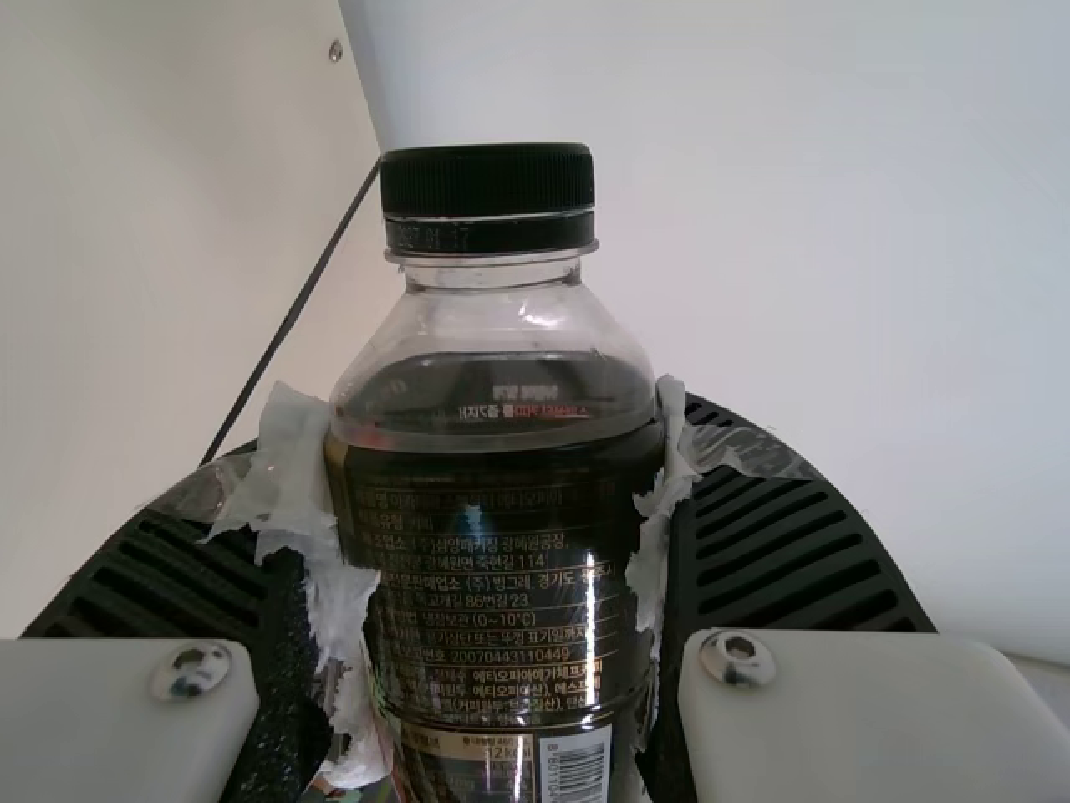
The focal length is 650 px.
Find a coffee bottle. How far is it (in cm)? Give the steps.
Pixel: (495, 554)
Edge pixels: (328, 472), (654, 472)
Apparent size = 654 - 328 = 326 px
Physical size ≈ 5.0 cm
Distance from the camera = focal length · physical size / apparent size = 650 · 5.0 / 326 = 10.0 cm
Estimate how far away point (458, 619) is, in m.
0.10
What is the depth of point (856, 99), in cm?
40.7
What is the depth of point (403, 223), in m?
0.10
